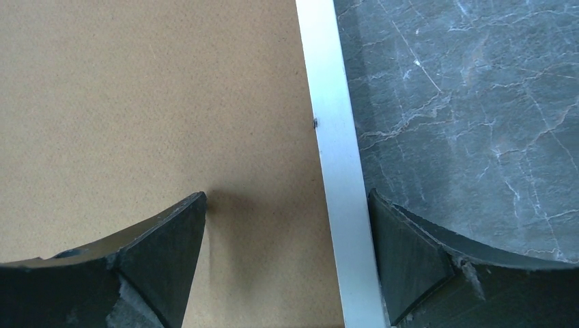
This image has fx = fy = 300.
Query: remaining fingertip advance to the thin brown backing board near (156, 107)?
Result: Approx. 4.7 cm.
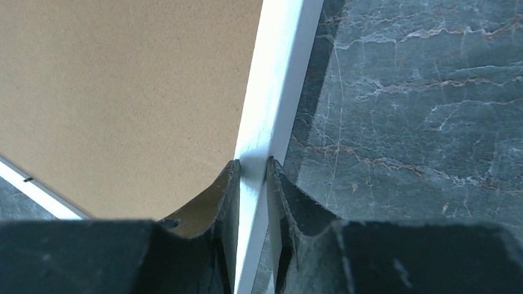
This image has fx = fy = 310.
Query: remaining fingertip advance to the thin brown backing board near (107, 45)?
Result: Approx. 7.9 cm.
